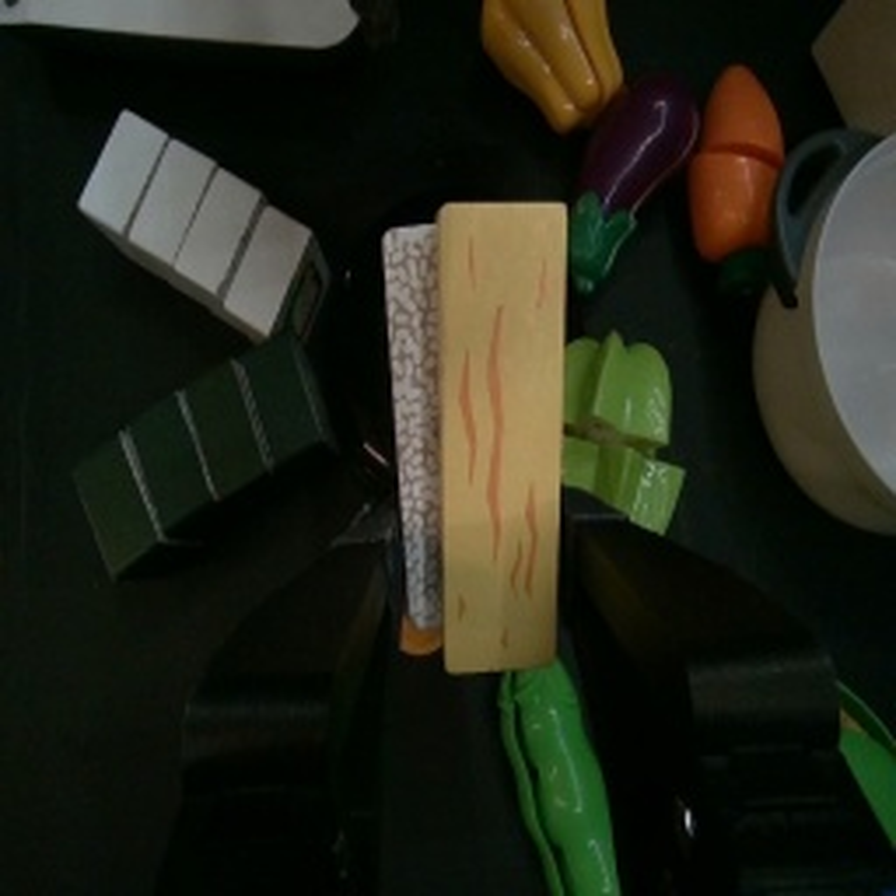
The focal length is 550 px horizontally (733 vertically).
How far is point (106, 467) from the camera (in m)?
0.19
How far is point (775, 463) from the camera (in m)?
0.24
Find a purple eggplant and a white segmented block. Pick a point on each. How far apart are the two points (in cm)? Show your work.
Purple eggplant: at (652, 127), depth ≈ 23.0 cm
White segmented block: at (211, 246), depth ≈ 21.0 cm
Offset in the image plane ≈ 18.2 cm
Depth offset = 23.0 - 21.0 = 2.0 cm
Total distance = sqrt(offset in the image plane^2 + depth offset^2) = sqrt(18.2^2 + 2.0^2) = 18.3 cm
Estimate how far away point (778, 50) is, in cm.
26.8
